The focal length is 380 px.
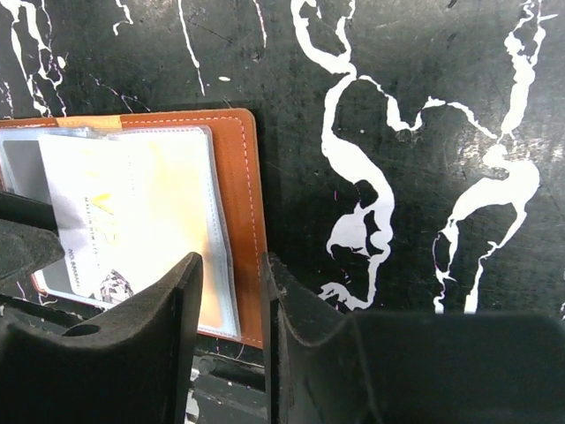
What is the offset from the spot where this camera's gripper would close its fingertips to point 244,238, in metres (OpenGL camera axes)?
(0.005, 0.008, -0.006)

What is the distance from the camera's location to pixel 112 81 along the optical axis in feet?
0.503

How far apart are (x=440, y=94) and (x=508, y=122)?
20mm

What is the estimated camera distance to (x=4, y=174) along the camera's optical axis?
188mm

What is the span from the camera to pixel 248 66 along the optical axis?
0.132 meters

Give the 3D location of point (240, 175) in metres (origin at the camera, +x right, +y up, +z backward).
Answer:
(-0.016, 0.014, -0.144)

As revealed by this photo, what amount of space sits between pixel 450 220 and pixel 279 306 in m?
0.071

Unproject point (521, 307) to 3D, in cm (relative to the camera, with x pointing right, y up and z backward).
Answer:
(7.9, -3.2, -13.3)

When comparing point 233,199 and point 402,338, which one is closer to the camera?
point 402,338

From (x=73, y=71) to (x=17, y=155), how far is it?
57 millimetres

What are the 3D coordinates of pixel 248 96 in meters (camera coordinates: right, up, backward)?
(-0.012, 0.041, -0.136)

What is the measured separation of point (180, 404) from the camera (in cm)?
10.6

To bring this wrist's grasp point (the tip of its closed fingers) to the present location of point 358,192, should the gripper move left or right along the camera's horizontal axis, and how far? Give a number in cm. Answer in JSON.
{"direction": "right", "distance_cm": 4.7}

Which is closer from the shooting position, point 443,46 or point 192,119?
point 443,46

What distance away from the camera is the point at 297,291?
0.100 meters

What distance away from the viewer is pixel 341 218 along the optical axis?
0.468 ft

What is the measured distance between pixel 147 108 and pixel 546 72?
133mm

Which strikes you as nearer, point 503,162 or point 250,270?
point 503,162

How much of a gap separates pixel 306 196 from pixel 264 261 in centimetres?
2.9

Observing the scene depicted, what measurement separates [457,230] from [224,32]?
10.3cm

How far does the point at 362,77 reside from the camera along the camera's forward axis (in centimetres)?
12.2

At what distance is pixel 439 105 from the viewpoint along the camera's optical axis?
0.118 meters

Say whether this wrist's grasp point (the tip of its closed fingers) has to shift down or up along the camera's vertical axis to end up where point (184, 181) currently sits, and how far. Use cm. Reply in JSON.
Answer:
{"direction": "up", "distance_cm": 3.1}

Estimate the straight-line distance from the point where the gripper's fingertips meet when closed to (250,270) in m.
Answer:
0.014

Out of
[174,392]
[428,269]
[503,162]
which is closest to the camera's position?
[174,392]

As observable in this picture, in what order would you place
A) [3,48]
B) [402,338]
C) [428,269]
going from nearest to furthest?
[402,338] < [428,269] < [3,48]

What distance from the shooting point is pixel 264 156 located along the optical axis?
5.65 inches
